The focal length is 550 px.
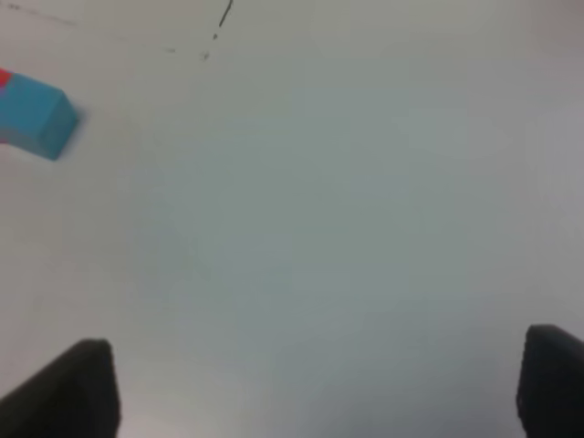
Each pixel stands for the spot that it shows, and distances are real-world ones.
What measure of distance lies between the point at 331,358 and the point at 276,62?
250mm

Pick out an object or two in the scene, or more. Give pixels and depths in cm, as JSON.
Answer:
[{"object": "cyan-blue cube", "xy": [35, 116], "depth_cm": 39.4}]

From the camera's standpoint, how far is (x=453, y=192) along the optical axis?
1.450ft

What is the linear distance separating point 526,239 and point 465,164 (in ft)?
0.24

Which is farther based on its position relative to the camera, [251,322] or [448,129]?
[448,129]

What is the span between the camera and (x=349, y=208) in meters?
0.43

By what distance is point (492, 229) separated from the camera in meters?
0.43

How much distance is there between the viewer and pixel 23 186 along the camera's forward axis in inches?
16.33

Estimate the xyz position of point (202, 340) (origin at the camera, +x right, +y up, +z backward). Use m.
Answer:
(-0.063, -0.083, -0.383)

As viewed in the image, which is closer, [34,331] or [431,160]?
[34,331]

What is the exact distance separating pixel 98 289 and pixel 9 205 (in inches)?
3.68

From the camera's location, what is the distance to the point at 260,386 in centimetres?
37.5

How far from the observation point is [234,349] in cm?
38.3

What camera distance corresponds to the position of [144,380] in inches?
14.59

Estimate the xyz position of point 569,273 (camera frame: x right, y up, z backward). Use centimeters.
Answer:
(20.8, -4.0, -42.4)

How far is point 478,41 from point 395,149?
0.14 meters

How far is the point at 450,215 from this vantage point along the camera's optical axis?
0.43m

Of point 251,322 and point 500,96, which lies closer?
point 251,322
